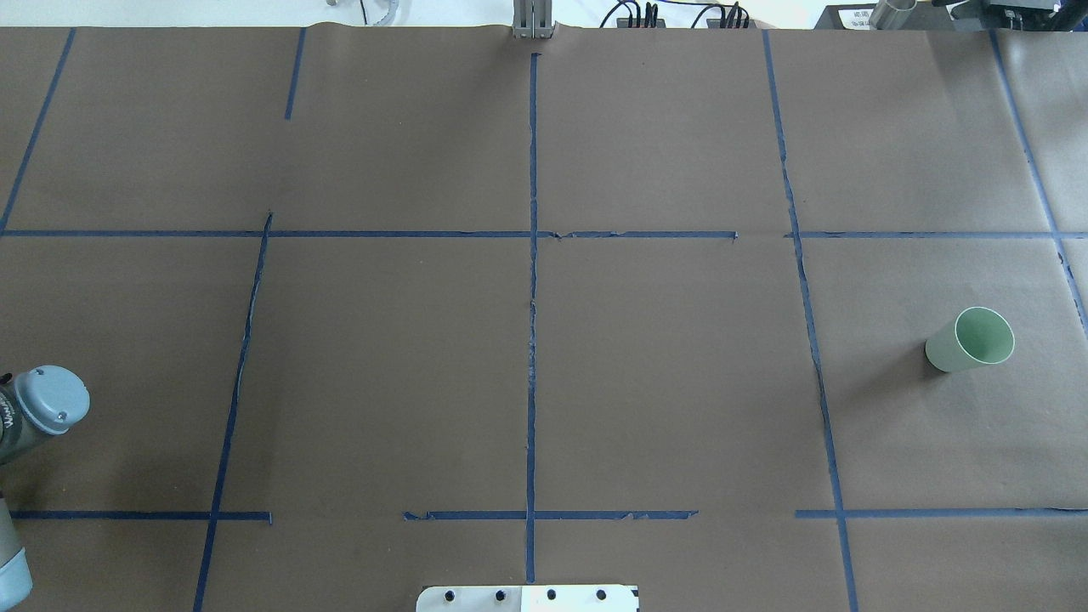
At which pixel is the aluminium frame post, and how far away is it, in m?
(531, 19), 0.992 m
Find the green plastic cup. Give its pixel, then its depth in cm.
(977, 337), 80.6 cm
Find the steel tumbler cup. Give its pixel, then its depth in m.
(885, 16), 1.078 m
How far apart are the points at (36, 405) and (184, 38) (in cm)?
69.4
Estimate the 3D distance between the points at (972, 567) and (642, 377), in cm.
46.3
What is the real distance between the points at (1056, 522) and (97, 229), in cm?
139.1
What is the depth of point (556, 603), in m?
0.70
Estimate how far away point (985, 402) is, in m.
0.81
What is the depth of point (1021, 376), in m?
0.82
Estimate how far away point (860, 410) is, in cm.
80.9
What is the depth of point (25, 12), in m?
1.17
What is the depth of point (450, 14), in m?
1.19
